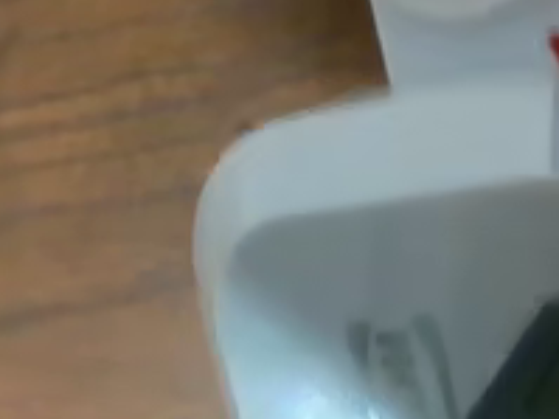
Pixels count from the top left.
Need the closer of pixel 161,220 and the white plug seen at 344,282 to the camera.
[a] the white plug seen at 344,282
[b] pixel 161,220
a
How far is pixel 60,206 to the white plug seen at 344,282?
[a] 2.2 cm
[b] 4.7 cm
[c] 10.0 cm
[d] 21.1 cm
c
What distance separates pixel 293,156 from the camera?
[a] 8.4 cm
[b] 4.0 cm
a
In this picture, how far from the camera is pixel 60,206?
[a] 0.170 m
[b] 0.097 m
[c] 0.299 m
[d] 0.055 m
a
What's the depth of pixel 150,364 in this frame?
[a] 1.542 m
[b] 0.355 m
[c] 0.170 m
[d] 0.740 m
c
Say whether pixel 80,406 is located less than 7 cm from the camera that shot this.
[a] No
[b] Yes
a
